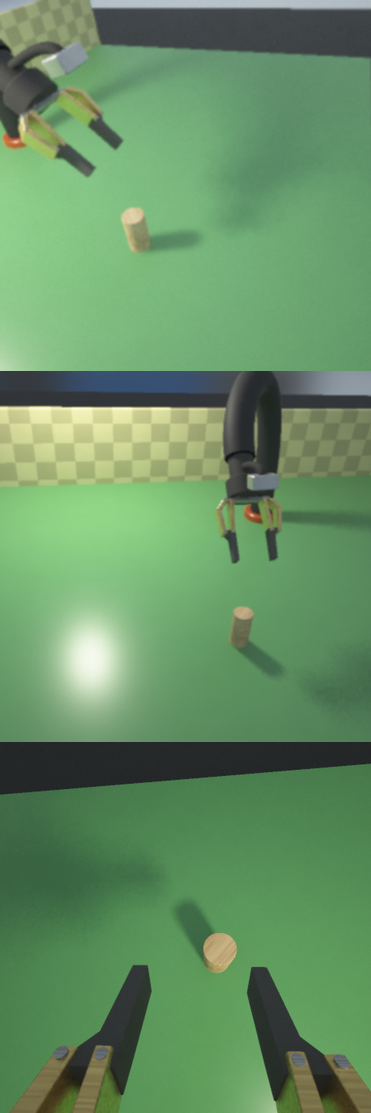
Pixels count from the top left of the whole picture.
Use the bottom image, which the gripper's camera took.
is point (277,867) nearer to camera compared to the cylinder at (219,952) no
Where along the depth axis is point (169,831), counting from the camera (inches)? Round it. It's 14 inches away.
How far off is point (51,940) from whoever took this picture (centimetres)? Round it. Maybe 32 centimetres.
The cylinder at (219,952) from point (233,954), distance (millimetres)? I get 16 millimetres.
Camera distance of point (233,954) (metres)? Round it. About 0.22 metres from the camera.
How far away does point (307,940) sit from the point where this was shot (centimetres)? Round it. The depth is 28 centimetres.
